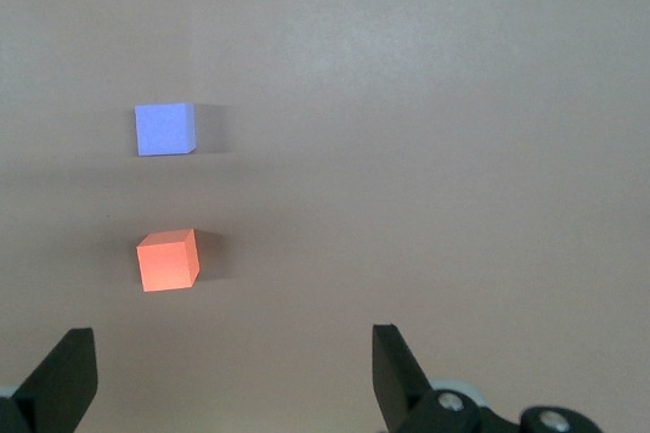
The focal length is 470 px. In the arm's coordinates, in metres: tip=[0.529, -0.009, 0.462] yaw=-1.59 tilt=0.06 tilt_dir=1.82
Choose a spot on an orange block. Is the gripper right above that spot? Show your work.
Orange block: pixel (169, 264)
Where the gripper would land: (274, 160)
Gap right in the picture: about -0.130 m
Gap up in the picture: about -0.122 m
Picture right, in the arm's axes = (cos(yaw), sin(yaw)) = (cos(-1.59), sin(-1.59)) = (-0.019, -1.000)
Picture up, in the arm's axes = (-sin(yaw), cos(yaw)) = (1.000, -0.019)
Move = gap right * picture right + gap up * picture up = -0.130 * (-0.019, -1.000) + (-0.122) * (1.000, -0.019) = (-0.120, 0.132) m
Target = tip + move = (0.529, -0.009) + (-0.120, 0.132) = (0.409, 0.123) m
Length of the move = sqrt((-0.120)^2 + 0.132^2) = 0.178 m
Lined up (within 0.02 m)? 0.178 >= 0.02, so no
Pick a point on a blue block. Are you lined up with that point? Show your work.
Blue block: pixel (163, 124)
Where the gripper would land: (274, 160)
Gap right in the picture: about -0.128 m
Gap up in the picture: about 0.053 m
Picture right, in the arm's axes = (cos(yaw), sin(yaw)) = (cos(-1.59), sin(-1.59)) = (-0.019, -1.000)
Picture up, in the arm's axes = (-sin(yaw), cos(yaw)) = (1.000, -0.019)
Move = gap right * picture right + gap up * picture up = -0.128 * (-0.019, -1.000) + 0.053 * (1.000, -0.019) = (0.055, 0.127) m
Target = tip + move = (0.529, -0.009) + (0.055, 0.127) = (0.584, 0.118) m
Length of the move = sqrt(0.055^2 + 0.127^2) = 0.138 m
Lined up (within 0.02 m)? 0.138 >= 0.02, so no
